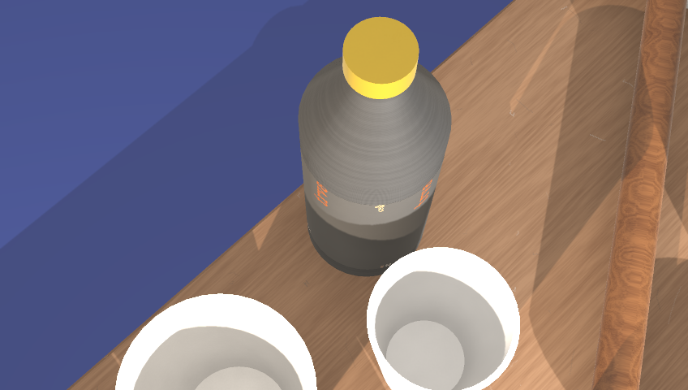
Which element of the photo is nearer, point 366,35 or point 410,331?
point 366,35

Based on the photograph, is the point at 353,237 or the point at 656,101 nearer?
the point at 353,237

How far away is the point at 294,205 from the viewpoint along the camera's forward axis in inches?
21.88

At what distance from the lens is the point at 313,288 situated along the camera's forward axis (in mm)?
538

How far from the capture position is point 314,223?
19.73 inches

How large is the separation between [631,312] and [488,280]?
110 millimetres

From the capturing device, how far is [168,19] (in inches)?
53.72

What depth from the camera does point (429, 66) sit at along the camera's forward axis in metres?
1.34

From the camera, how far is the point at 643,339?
50.8 centimetres

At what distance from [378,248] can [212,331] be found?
0.10 meters

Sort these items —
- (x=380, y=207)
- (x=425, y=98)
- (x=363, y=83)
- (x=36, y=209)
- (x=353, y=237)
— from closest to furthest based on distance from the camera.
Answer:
(x=363, y=83)
(x=425, y=98)
(x=380, y=207)
(x=353, y=237)
(x=36, y=209)

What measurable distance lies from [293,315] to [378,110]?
0.19 meters

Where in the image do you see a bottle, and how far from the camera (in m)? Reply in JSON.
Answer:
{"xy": [371, 149], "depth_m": 0.395}

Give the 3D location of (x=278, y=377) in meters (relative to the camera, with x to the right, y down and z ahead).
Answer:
(-0.035, 0.099, 0.501)

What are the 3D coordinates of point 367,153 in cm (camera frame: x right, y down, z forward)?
(1.0, -1.8, 39.6)

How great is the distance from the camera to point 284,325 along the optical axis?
1.408 feet

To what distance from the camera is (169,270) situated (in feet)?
4.03

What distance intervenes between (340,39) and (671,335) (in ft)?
2.96
